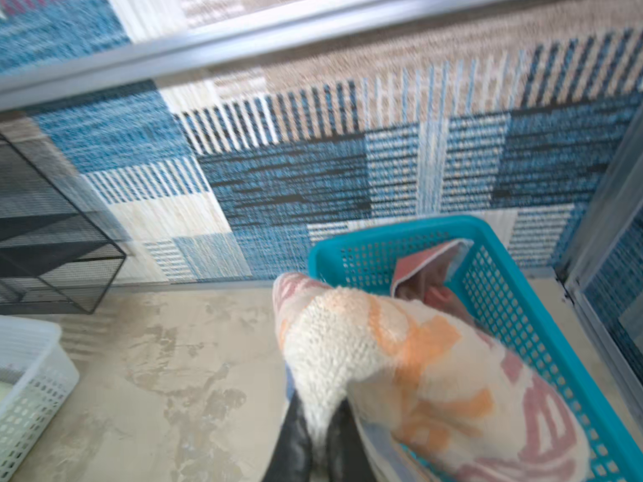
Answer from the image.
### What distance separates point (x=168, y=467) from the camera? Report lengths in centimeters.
37.7 cm

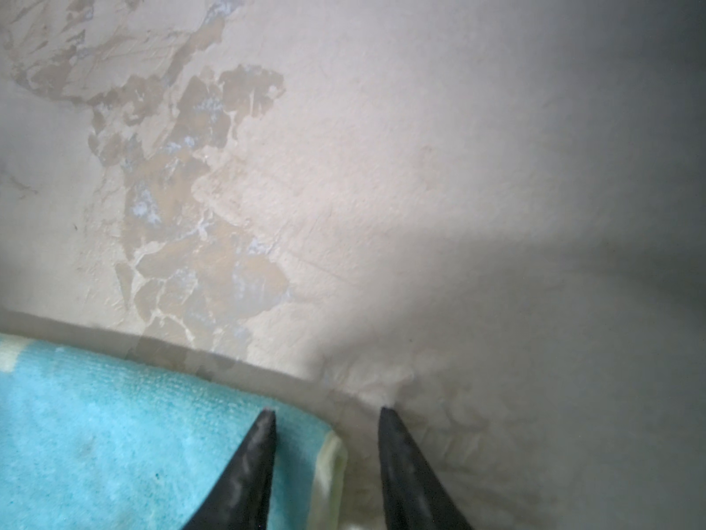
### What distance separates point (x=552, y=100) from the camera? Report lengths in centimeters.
10.1 cm

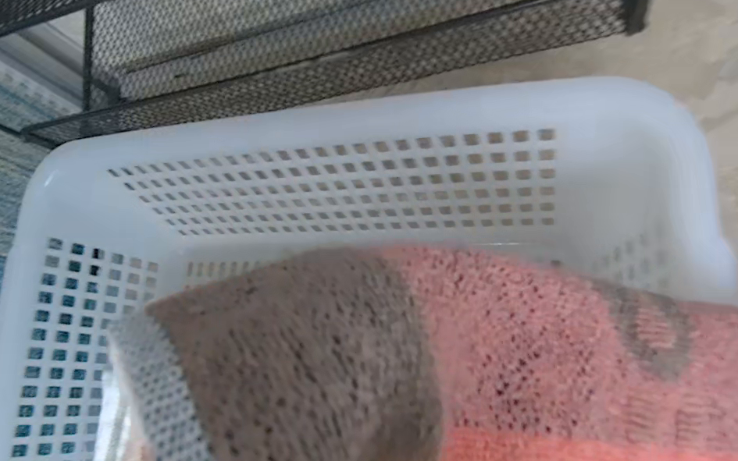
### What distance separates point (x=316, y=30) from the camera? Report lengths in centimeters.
39.9 cm

